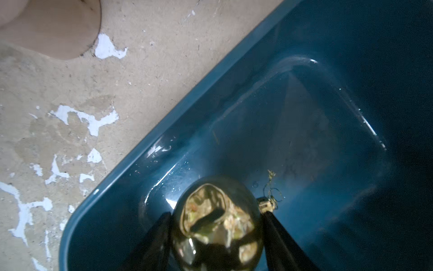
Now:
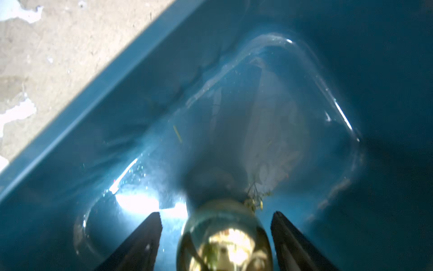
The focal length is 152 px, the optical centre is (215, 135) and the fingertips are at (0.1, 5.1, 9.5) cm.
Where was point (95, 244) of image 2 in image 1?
[151, 216]
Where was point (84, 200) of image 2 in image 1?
[146, 184]
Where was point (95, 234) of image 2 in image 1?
[152, 210]
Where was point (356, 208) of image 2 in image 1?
[381, 213]
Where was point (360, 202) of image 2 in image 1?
[385, 208]
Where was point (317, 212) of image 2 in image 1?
[341, 215]
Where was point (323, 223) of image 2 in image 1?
[346, 225]
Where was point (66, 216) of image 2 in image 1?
[134, 195]
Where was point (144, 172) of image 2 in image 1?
[189, 166]
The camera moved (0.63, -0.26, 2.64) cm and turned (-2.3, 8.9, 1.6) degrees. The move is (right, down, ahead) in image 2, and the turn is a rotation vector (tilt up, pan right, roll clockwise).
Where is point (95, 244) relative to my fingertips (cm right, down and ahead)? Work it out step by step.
In image 1: (151, 216)
Lens distortion: small
Corrected for the turn = (151, 216) rotated by (2.3, -8.9, -1.6) degrees = (125, 217)
Disparity in x = 125 - 95 = 30 px
Pixels from centre = 125 - 215 = -90 px
Depth = (focal length * move right - pixels from centre * move ahead) / disparity = (152 * 0.63 - (-90) * 2.64) / 30 = (95.76 - (-237.6)) / 30 = 333.36 / 30 = 11.1 cm
Right of the camera: about -8.8 cm
Down from the camera: about 7.5 cm
Offset = (right, down, depth) - fingertips = (-8.8, 7.5, 11.1) - (0.1, 5.1, 9.5) = (-8.9, 2.4, 1.6) cm
Between the fingers? no
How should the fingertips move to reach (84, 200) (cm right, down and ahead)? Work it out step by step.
In image 1: (146, 184)
Lens distortion: small
Corrected for the turn = (146, 184) rotated by (2.3, -8.9, -1.6) degrees = (118, 184)
Disparity in x = 118 - 84 = 34 px
Pixels from centre = 118 - 215 = -97 px
Depth = (focal length * move right - pixels from centre * move ahead) / disparity = (152 * 0.63 - (-97) * 2.64) / 34 = (95.76 - (-256.08)) / 34 = 351.84 / 34 = 10.3 cm
Right of the camera: about -8.9 cm
Down from the camera: about 4.2 cm
Offset = (right, down, depth) - fingertips = (-8.9, 4.2, 10.3) - (0.1, 5.1, 9.5) = (-9.0, -0.9, 0.8) cm
Between the fingers? no
